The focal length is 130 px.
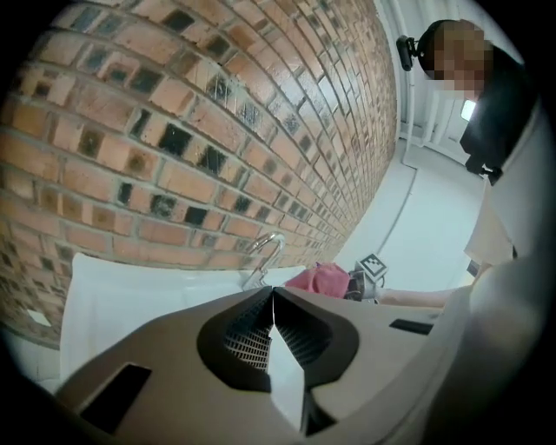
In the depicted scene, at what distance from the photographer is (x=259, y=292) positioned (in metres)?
0.096

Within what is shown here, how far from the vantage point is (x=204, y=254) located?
0.331 metres

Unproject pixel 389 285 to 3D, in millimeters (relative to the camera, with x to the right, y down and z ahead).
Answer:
(1249, 710, 1076)

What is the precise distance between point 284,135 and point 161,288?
1.613 feet

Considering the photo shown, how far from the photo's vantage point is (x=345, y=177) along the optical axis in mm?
612

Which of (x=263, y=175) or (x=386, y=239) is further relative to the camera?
(x=386, y=239)

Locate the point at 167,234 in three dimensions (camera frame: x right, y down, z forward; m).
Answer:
(-0.237, 0.030, 0.240)

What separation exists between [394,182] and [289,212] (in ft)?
5.493

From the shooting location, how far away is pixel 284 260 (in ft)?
2.132

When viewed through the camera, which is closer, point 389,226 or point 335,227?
point 335,227

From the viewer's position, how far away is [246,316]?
6.9 centimetres

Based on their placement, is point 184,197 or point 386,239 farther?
point 386,239

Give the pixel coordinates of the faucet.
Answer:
(276, 248)

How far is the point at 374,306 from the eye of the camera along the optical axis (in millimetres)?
59

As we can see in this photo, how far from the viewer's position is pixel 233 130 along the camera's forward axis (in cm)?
22.2

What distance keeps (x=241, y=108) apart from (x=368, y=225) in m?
1.666

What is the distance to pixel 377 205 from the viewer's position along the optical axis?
4.381ft

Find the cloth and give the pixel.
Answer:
[320, 280]
